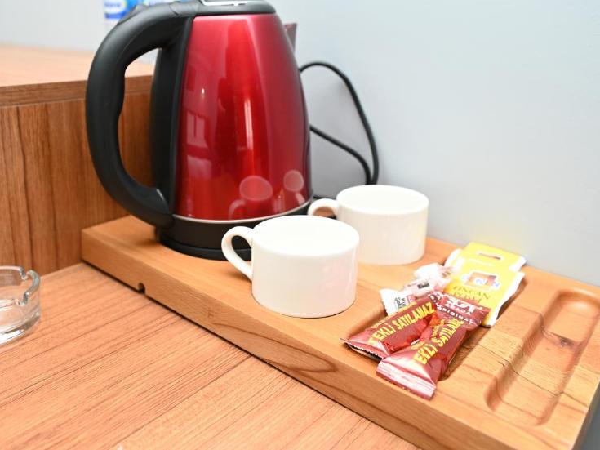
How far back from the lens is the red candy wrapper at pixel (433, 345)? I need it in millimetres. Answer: Depth: 538 mm.
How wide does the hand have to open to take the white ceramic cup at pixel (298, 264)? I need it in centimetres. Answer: Best guess: 7.7 cm.
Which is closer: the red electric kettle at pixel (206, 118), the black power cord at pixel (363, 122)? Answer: It's the red electric kettle.
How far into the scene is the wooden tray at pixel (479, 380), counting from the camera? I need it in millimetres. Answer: Around 523 mm.
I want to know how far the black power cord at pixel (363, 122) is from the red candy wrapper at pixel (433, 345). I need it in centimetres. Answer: It's about 29.3 cm.
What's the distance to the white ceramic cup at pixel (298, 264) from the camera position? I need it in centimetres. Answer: Estimated at 57.3 cm.
